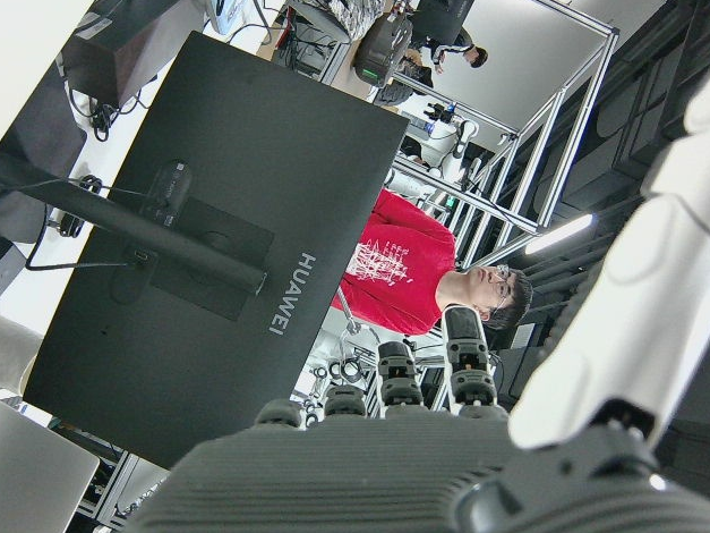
Question: How distant is the surface at column 107, row 424 from the monitor seen at column 204, row 243 (inches)? Answer in a sentence.
Answer: The estimated distance from the surface at column 107, row 424 to the monitor seen at column 204, row 243 is 10.7 inches.

Question: Give a pixel on the red shirt, and its distance along the optical axis in inches.
Answer: column 427, row 282, 73.5 inches

